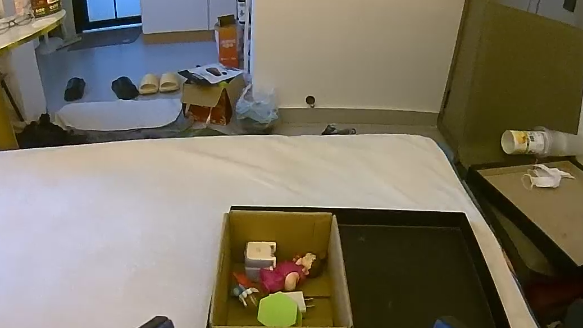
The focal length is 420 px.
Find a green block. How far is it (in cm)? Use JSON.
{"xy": [278, 310], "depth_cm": 48.1}
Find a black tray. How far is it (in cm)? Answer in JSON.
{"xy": [415, 267], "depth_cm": 64.6}
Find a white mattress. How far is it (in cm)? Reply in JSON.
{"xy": [41, 252], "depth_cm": 61.3}
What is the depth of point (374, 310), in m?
0.578
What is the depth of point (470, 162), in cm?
96.2
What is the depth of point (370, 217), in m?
0.710
